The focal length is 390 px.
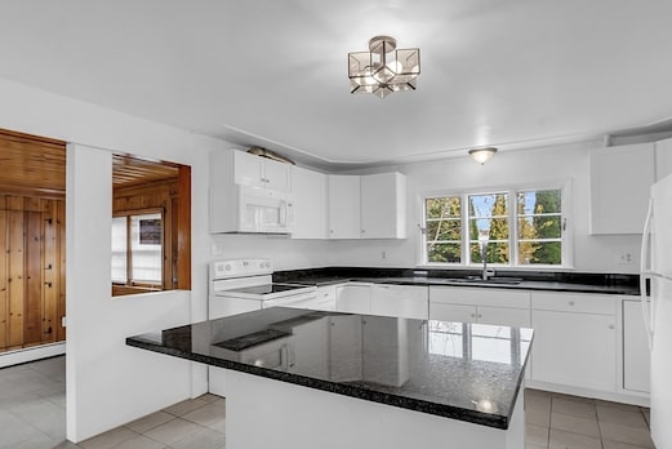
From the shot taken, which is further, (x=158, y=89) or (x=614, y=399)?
(x=614, y=399)

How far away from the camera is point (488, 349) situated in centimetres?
141

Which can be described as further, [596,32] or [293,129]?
[293,129]

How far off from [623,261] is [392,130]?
8.12 feet

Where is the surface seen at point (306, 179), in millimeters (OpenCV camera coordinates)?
(-335, -499, 4428)

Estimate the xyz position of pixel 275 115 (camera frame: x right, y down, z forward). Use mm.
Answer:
(-468, -839, 3037)

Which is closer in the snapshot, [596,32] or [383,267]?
[596,32]

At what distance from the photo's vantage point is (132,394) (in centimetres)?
292

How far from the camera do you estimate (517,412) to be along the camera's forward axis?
131 centimetres

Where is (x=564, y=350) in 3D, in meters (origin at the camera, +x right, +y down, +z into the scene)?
(1.96, 1.08, 3.29)

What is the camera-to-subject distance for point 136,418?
2.93 metres

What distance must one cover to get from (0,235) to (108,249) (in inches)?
103

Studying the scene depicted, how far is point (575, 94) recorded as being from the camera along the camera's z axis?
2619 millimetres

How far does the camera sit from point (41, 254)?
4.68 meters

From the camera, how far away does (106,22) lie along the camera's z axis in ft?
5.75

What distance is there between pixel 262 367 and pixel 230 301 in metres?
2.27

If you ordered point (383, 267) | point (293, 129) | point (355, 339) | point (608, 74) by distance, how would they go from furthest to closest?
point (383, 267) > point (293, 129) > point (608, 74) > point (355, 339)

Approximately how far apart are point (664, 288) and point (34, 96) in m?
3.83

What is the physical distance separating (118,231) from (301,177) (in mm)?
2488

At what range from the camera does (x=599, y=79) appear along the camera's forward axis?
7.77ft

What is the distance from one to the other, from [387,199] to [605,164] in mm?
2132

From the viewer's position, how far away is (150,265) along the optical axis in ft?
15.0

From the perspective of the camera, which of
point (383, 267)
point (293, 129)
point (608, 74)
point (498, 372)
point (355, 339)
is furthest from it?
point (383, 267)
